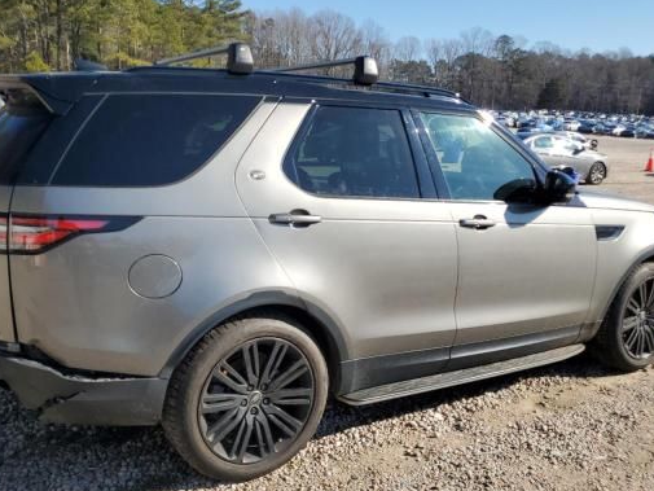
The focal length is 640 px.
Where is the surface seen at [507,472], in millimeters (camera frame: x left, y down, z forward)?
(-897, 1130, 3160)

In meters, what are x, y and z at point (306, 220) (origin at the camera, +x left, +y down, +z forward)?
(0.10, -0.11, 2.93)

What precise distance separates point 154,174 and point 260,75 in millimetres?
802

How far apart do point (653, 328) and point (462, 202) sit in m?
2.11

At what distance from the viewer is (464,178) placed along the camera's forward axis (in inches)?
143

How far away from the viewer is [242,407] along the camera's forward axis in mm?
2904

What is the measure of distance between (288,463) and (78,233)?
1529mm

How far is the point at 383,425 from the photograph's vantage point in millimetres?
3584

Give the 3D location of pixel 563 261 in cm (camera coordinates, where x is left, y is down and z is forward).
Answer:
(-144, 10, 391)

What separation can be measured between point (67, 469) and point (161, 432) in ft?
1.74

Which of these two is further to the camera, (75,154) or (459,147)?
(459,147)

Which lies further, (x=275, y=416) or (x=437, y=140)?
(x=437, y=140)

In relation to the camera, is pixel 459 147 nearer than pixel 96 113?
No

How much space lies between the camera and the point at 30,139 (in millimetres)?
2663

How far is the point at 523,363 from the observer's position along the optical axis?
390cm

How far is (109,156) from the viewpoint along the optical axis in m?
2.62

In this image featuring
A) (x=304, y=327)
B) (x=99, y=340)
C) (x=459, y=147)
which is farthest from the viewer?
(x=459, y=147)

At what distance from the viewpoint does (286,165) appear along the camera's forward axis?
2.98 m

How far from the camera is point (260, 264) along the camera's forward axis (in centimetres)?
279

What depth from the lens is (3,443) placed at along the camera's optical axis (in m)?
3.17

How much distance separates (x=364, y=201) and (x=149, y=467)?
5.47 feet

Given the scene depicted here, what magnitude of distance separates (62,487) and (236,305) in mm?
1175

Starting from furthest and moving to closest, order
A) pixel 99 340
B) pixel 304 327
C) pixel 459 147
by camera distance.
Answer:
pixel 459 147, pixel 304 327, pixel 99 340
